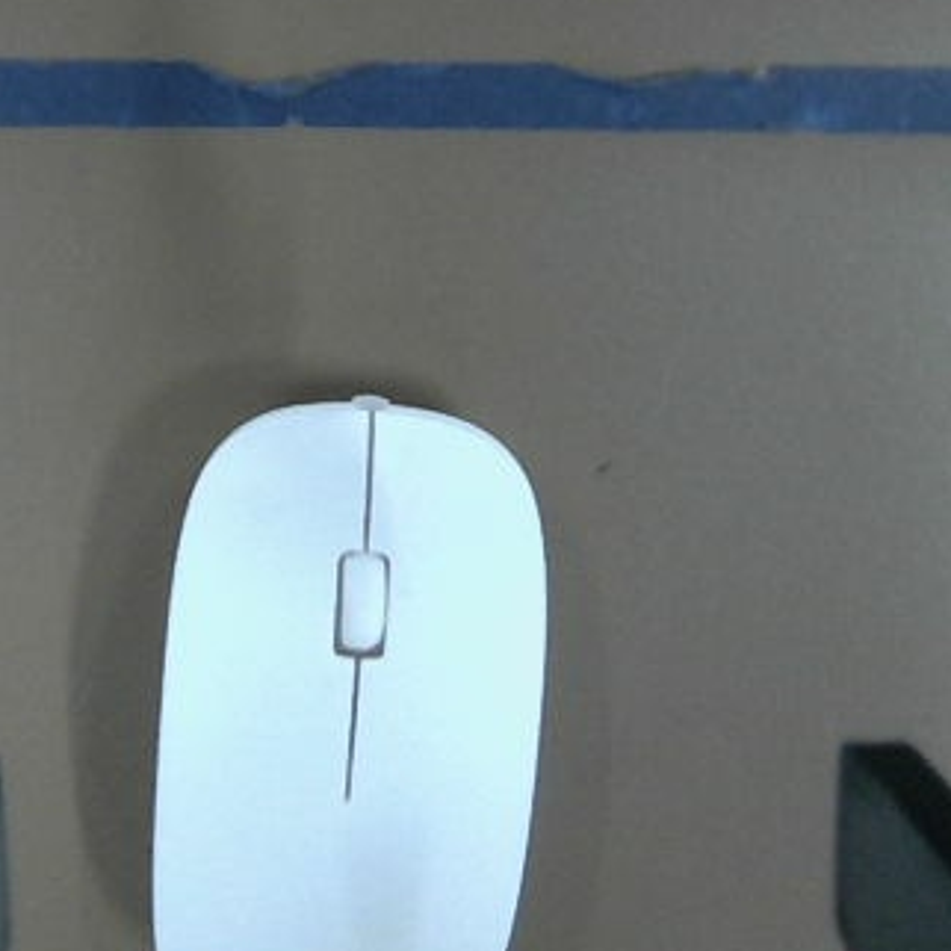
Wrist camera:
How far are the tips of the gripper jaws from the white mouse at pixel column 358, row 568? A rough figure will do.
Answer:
40 mm
